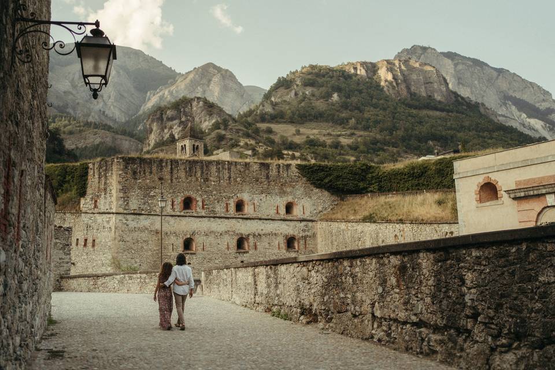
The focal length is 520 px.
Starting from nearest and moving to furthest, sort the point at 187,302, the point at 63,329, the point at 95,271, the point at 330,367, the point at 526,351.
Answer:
the point at 526,351
the point at 330,367
the point at 63,329
the point at 187,302
the point at 95,271

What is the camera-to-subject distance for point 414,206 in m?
31.9

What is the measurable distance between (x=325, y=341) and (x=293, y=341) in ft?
1.60

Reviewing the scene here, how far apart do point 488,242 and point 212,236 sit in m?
30.2

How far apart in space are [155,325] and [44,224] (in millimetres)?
3208

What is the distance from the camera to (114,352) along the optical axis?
6.75 m

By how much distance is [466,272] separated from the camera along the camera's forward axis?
19.4 feet

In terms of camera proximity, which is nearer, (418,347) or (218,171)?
(418,347)

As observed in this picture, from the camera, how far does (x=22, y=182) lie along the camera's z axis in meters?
4.97

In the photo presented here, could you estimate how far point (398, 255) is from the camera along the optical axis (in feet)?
23.6

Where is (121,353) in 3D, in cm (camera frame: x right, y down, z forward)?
(-201, 216, 670)

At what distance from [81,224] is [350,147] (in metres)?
49.7

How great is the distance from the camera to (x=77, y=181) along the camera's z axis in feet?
114

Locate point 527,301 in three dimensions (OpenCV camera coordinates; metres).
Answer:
(2.44, 1.14, 5.11)

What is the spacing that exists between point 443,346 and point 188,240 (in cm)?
2969

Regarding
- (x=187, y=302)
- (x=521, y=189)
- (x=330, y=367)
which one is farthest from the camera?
(x=521, y=189)

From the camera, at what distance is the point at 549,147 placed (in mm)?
22219

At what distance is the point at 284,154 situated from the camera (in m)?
65.4

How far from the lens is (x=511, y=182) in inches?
918

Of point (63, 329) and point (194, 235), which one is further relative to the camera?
point (194, 235)

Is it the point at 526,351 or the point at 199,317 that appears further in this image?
the point at 199,317

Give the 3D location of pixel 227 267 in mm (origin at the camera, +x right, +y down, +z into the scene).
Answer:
(-1504, 2477, 15703)

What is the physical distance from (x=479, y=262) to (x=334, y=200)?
1271 inches
